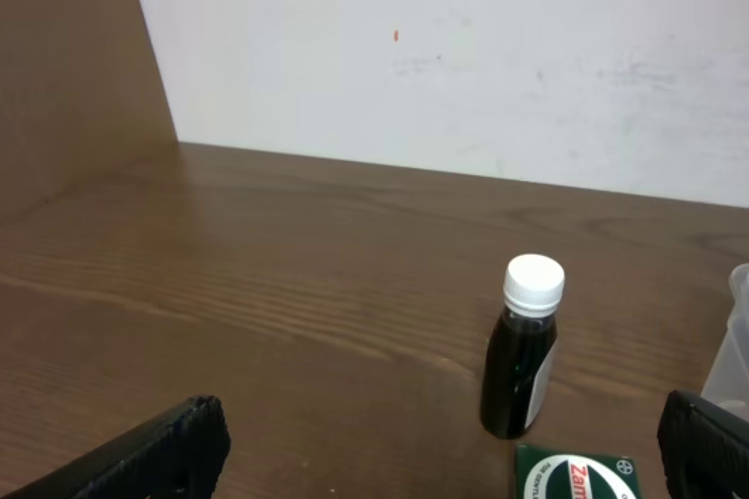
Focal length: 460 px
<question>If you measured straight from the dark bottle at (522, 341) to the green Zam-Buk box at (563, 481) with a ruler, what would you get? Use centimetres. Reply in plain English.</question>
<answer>The estimated distance from the green Zam-Buk box at (563, 481) to the dark bottle at (522, 341) is 7.1cm.</answer>
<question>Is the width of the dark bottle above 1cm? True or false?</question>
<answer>true</answer>
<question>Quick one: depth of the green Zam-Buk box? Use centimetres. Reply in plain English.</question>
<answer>The camera's distance to the green Zam-Buk box comes out to 22.8cm.</answer>
